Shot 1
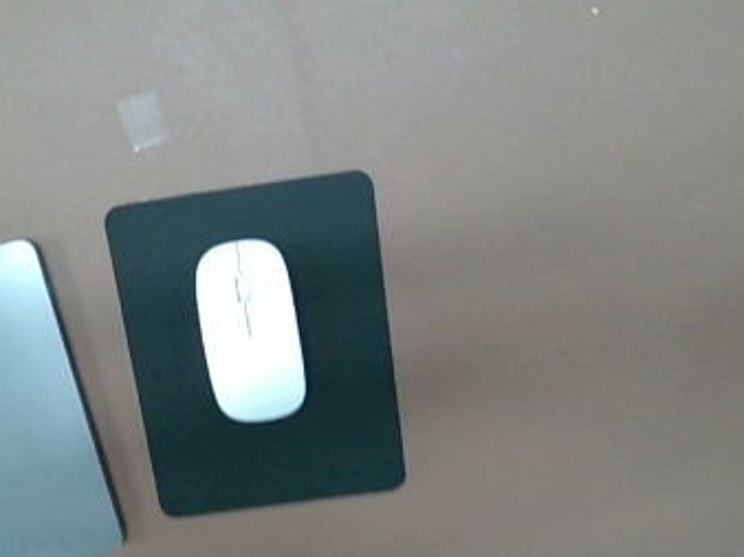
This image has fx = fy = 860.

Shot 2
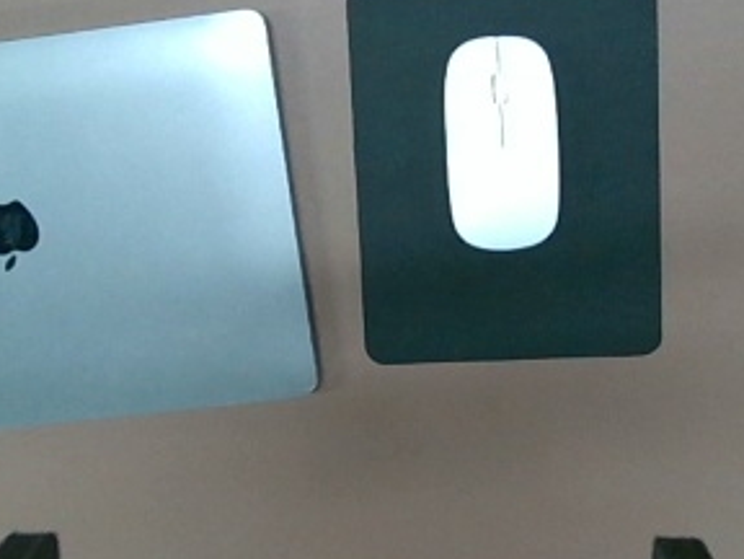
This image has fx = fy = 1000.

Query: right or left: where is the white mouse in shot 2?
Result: Right
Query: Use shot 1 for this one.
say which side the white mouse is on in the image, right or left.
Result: Left
